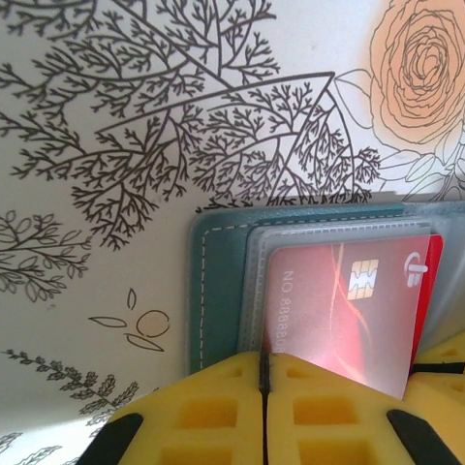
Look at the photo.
In the gripper's frame, the red VIP credit card @ <343, 302> sits relative to its pointing line, up or down, at 1.3 centimeters up.
The lateral offset of the red VIP credit card @ <343, 302> from the gripper fingertips is 2.0 centimeters to the right.
Depth-wise, along the approach, the red VIP credit card @ <343, 302> lies in front of the fingers by 1.1 centimeters.
